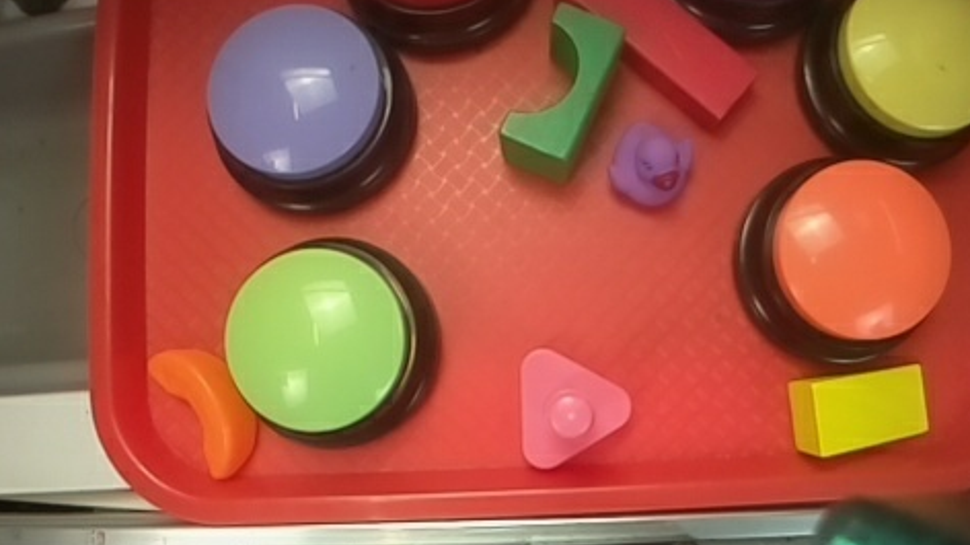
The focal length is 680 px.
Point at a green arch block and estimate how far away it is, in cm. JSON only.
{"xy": [588, 93], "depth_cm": 27.4}
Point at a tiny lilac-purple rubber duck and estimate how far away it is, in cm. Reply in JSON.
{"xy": [650, 165], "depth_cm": 27.9}
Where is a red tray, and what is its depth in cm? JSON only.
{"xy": [490, 459], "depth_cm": 29.9}
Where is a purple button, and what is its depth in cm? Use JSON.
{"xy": [305, 93], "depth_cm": 27.3}
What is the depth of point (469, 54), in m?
0.301
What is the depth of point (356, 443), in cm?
29.8
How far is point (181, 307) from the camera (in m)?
0.305
